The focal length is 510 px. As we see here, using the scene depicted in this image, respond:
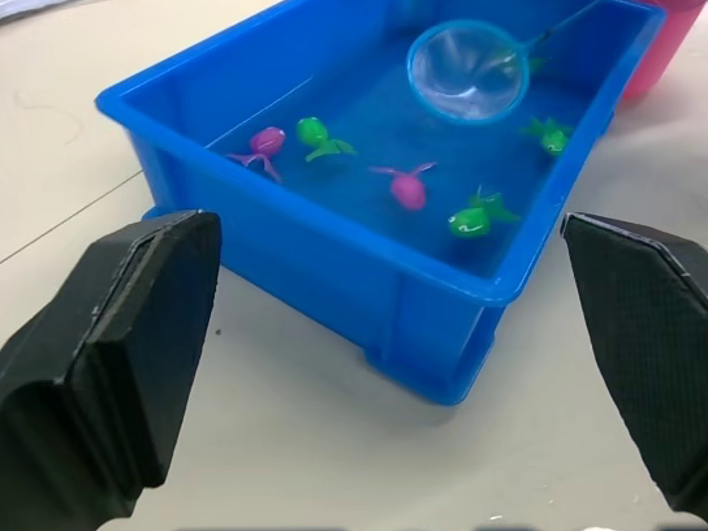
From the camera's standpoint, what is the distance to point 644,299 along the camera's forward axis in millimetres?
72

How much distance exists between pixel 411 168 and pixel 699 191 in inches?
7.31

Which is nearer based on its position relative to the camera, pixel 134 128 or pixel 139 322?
pixel 139 322

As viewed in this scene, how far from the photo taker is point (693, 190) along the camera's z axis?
311 mm

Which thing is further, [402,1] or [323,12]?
[402,1]

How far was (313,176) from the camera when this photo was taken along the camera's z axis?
0.28 m

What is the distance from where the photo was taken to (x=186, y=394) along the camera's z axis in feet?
0.26

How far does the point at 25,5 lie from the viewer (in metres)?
0.41

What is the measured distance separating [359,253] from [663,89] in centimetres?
33.7

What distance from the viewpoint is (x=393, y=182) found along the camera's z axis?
0.28m

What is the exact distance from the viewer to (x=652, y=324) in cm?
7.1

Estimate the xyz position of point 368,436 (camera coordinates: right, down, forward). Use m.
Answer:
(0.006, 0.065, 0.197)

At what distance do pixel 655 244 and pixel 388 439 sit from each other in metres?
0.15

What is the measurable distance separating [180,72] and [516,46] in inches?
7.56

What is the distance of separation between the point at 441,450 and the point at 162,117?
0.19m

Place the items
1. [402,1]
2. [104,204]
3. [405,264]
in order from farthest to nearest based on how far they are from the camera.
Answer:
[402,1] > [104,204] > [405,264]

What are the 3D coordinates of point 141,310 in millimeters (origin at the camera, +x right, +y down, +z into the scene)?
(-26, 5, 63)

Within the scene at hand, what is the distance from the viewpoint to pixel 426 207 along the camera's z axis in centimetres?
27.0

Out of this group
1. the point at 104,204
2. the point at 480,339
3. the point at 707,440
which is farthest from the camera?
the point at 104,204

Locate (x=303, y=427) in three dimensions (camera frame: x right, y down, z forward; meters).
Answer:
(-0.019, 0.062, 0.197)

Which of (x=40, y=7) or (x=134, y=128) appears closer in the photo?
(x=134, y=128)

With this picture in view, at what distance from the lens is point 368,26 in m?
0.35
